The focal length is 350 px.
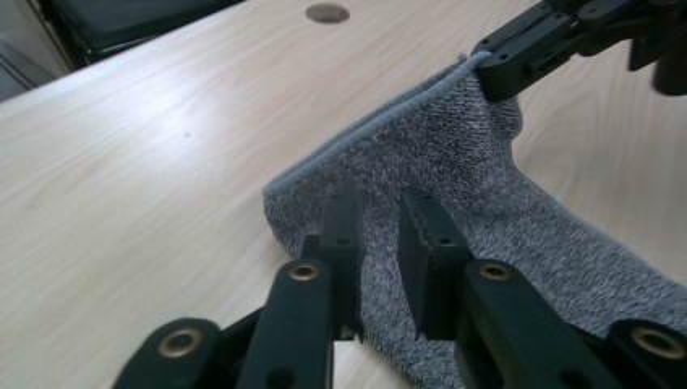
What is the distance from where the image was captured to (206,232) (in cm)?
20.8

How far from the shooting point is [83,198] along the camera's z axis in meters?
0.216

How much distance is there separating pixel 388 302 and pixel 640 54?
0.167 m

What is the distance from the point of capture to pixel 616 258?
0.198 metres

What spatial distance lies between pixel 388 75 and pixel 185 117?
177 mm

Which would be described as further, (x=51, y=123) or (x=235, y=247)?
(x=51, y=123)

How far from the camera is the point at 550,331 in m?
0.052

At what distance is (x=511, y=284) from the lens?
0.207 feet

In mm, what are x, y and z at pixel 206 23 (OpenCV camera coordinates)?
(-139, -173, 354)

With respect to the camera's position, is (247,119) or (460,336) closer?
(460,336)

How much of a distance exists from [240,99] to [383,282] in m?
0.189

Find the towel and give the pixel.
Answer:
[452,170]

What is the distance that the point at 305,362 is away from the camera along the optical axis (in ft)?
0.162

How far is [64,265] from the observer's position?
0.189 metres

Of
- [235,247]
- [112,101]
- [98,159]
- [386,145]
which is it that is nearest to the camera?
[386,145]

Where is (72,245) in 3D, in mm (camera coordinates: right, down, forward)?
(-153, 29, 196)

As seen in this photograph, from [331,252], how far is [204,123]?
0.226 metres

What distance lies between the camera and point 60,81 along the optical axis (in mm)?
283
